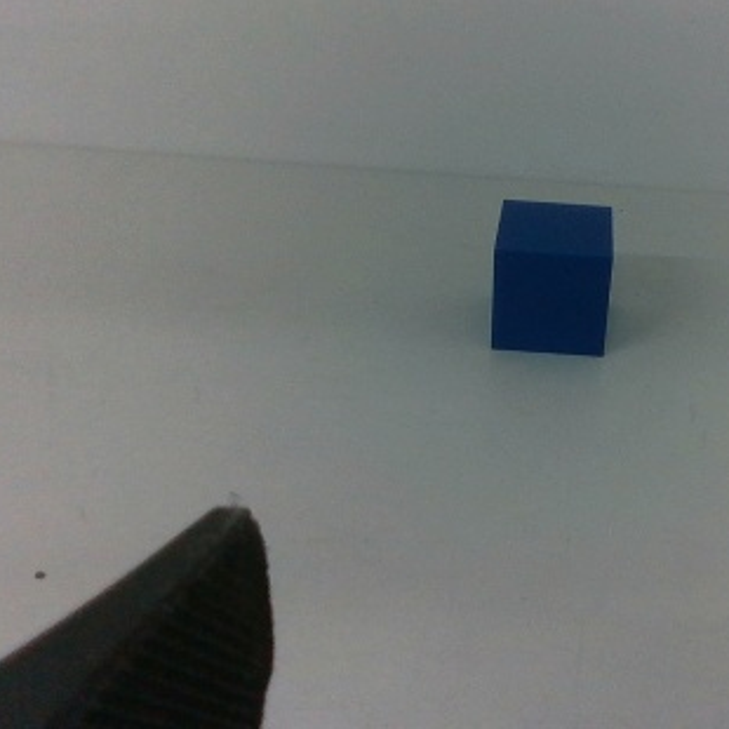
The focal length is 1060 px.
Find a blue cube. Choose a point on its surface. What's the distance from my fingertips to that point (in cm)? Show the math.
Where the fingertips would meet: pixel (588, 597), depth ≈ 11.9 cm
Blue cube: pixel (556, 276), depth ≈ 45.6 cm
Forward = object depth - fingertip depth = 45.6 - 11.9 = 33.7 cm
Right of the fingertips ≈ 0.7 cm
Down from the fingertips ≈ -4.7 cm
Total distance = √(forward² + right² + down²) = √(33.7² + 0.7² + (-4.7)²) = 34.0 cm
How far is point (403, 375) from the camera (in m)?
0.46
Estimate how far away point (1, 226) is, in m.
0.55
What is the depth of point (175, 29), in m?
0.61
